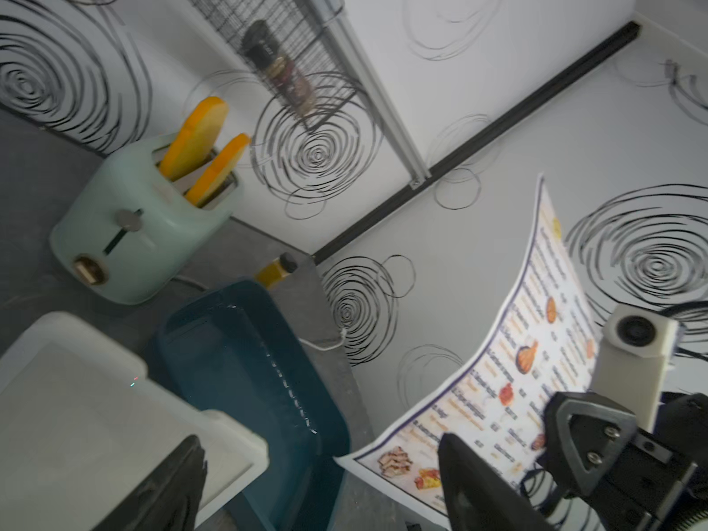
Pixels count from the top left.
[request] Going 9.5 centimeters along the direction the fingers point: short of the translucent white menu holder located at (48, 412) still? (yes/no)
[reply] No.
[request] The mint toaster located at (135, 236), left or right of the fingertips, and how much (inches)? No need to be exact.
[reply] Taken left-right from the claw, the mint toaster located at (135, 236) is located 8 inches to the left.
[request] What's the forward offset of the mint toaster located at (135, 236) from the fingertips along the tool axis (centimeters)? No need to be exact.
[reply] Looking down the gripper's axis, the fingertips are behind the mint toaster located at (135, 236) by 24 centimeters.
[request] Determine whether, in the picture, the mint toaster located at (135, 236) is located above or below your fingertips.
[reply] In the picture, the mint toaster located at (135, 236) is above the fingertips.
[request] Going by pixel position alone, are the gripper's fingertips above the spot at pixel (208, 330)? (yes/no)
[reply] No.
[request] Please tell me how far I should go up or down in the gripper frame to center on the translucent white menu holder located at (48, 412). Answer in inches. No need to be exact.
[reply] The up/down offset of the translucent white menu holder located at (48, 412) from the tool axis, in the tool frame, is 2 inches down.
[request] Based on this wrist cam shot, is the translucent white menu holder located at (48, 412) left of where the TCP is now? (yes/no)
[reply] Yes.
